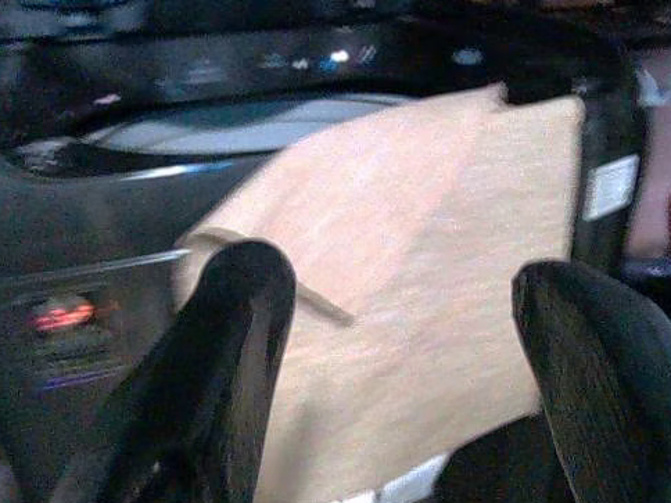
From the camera, how far is the cloth at column 424, row 250?
The cloth at column 424, row 250 sits about 336 millimeters away.
Is pixel column 262, row 258 less than 50 millimeters away from where the picture was taken? True or false?
False.
Which one is deeper in the image, pixel column 311, row 487 or pixel column 90, row 306?
My answer is pixel column 311, row 487.
I need to know which is nearer the camera, pixel column 589, row 92 or pixel column 657, row 347.
Pixel column 657, row 347, I think.
Do you think pixel column 614, row 234 or pixel column 223, row 359 is closer to the camera?
It's pixel column 223, row 359.
